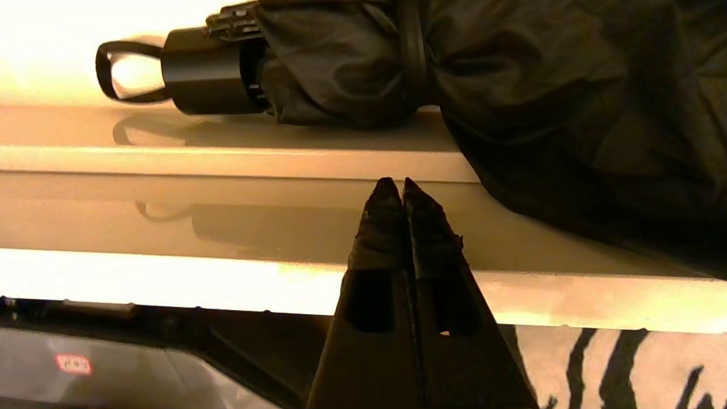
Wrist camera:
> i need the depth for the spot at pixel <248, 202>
~158 mm.
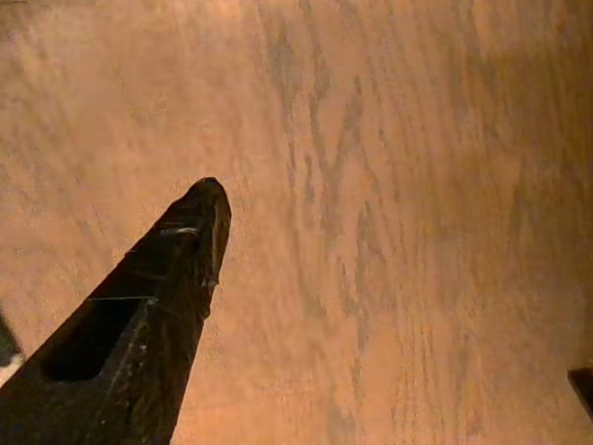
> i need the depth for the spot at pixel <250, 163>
~419 mm.
